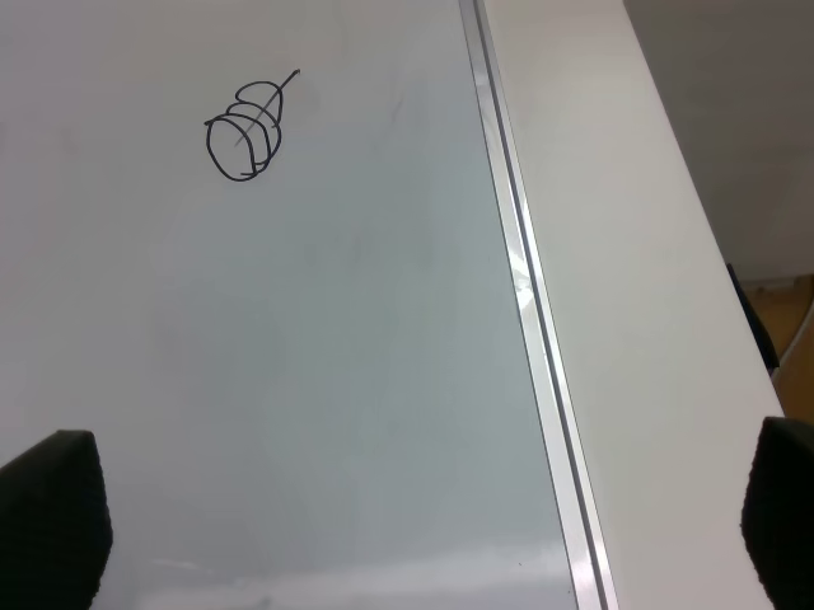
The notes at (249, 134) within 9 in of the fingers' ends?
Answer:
No.
